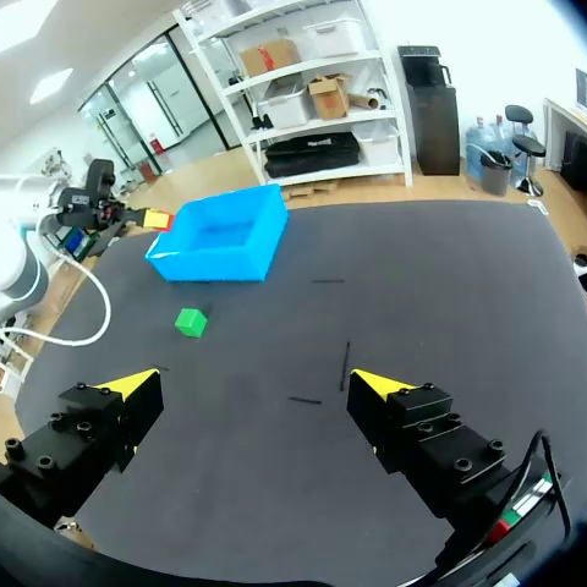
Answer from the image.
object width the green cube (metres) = 0.046
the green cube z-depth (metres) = 0.355
